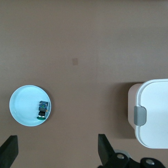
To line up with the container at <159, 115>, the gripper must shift right.
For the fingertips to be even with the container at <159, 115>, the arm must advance 279 mm.
